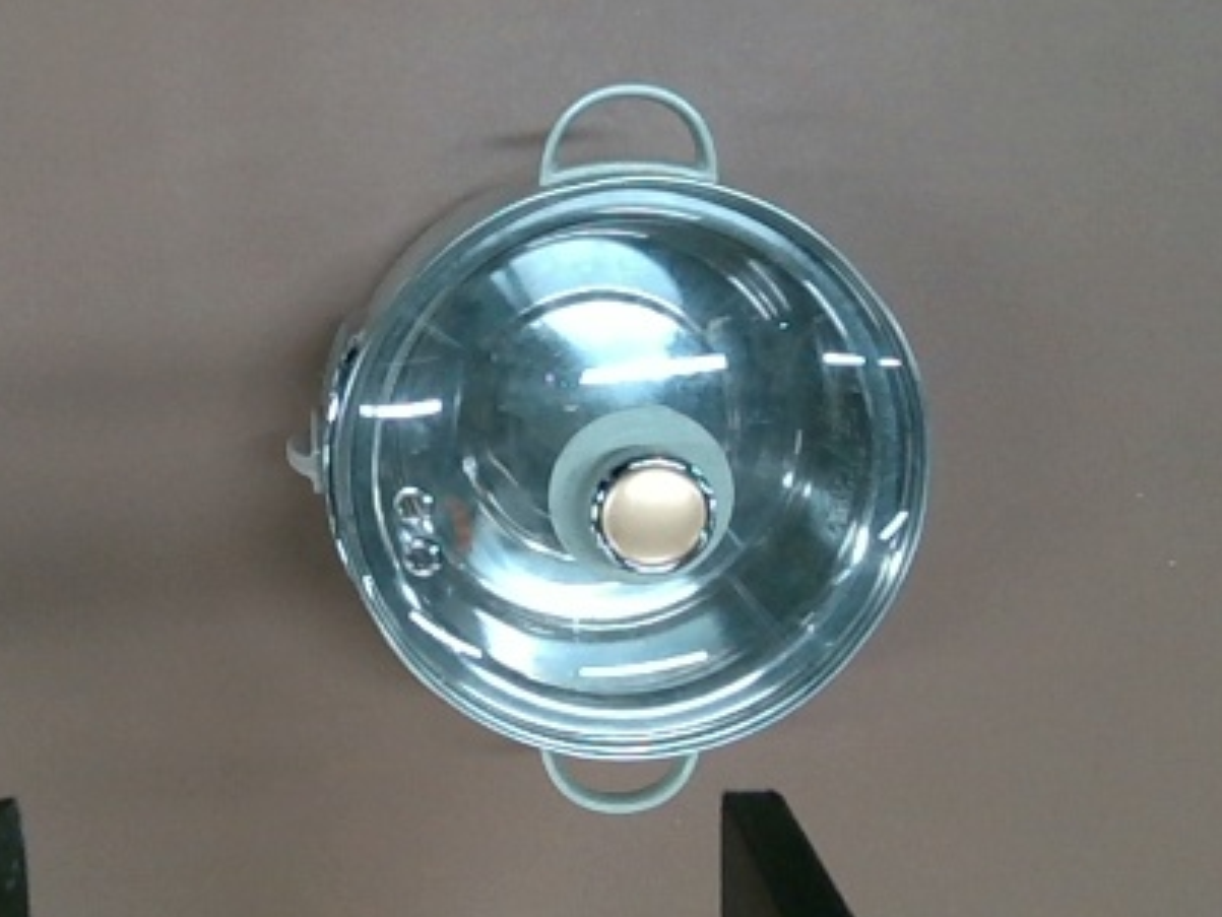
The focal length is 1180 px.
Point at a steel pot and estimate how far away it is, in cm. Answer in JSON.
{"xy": [611, 455], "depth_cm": 43.3}
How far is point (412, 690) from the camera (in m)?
0.626
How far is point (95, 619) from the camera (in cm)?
61.8
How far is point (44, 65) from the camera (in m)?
0.573
